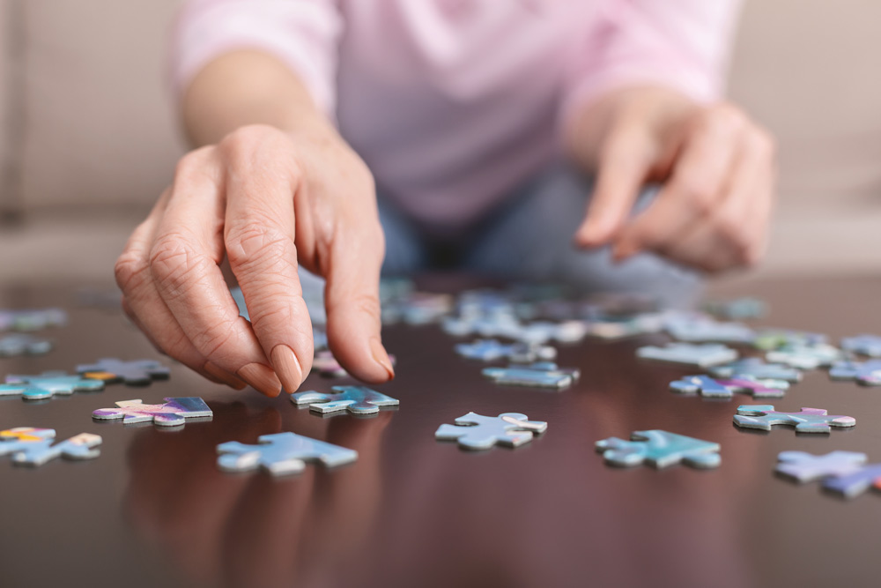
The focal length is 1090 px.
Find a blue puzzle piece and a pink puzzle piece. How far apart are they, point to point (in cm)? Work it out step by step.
Blue puzzle piece: pixel (281, 454), depth ~ 24.7 cm
Pink puzzle piece: pixel (156, 412), depth ~ 27.6 cm
Gap across the image ~ 3.7 cm
Depth gap = 27.6 - 24.7 = 2.9 cm
Straight-line distance = sqrt(gap across the image**2 + depth gap**2) = sqrt(3.7**2 + 2.9**2) = 4.7 cm
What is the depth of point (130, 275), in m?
0.30
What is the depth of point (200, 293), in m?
0.28
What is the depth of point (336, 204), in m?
0.32
